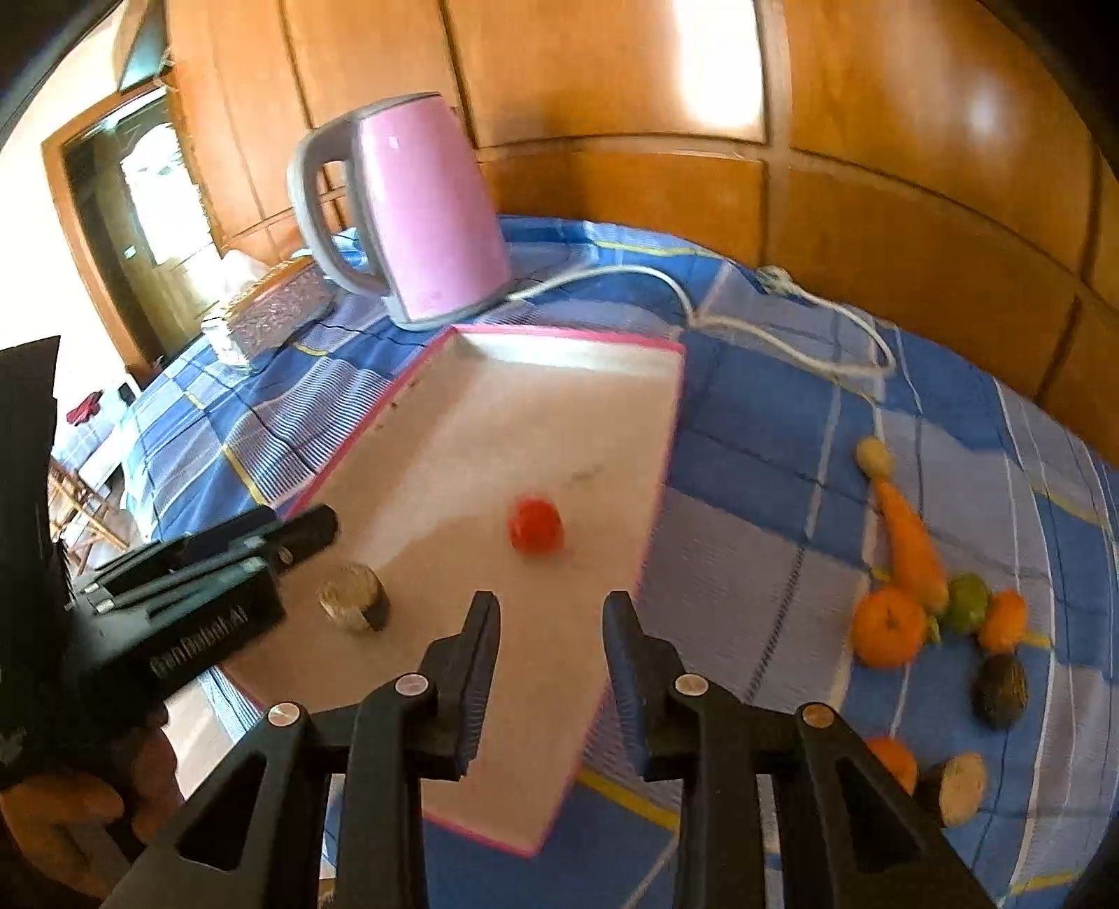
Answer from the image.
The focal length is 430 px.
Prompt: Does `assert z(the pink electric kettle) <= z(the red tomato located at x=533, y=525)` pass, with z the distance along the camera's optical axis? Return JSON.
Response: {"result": "no"}

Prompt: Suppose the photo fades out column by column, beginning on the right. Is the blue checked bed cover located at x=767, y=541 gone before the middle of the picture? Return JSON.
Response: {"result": "yes"}

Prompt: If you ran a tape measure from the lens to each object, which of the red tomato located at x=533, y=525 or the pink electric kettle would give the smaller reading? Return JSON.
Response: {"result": "the red tomato"}

